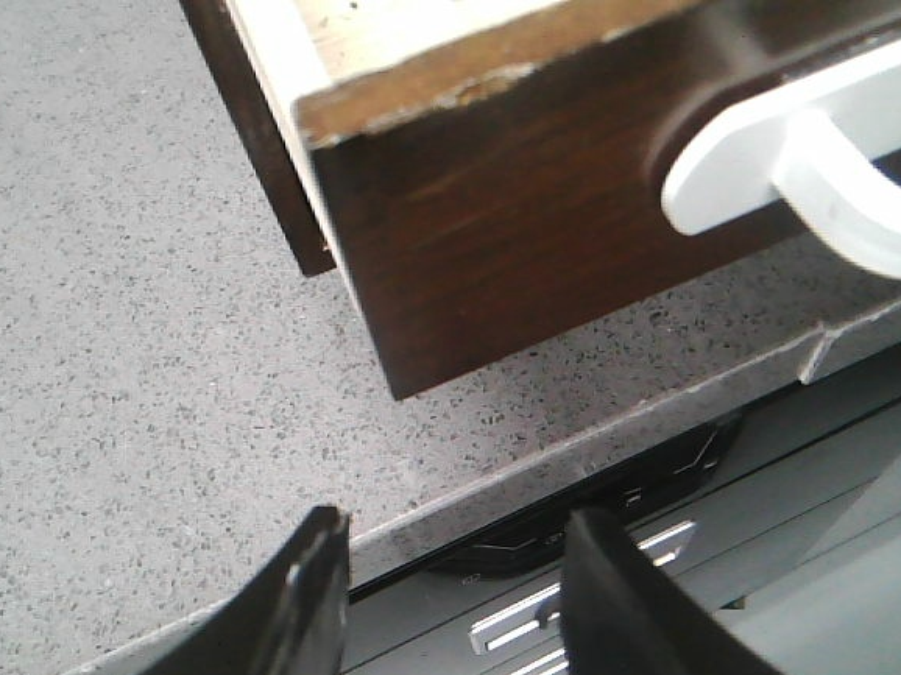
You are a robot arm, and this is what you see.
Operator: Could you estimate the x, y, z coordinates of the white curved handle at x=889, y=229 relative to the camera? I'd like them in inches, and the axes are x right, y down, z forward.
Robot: (2.5, -0.6, 4.4)
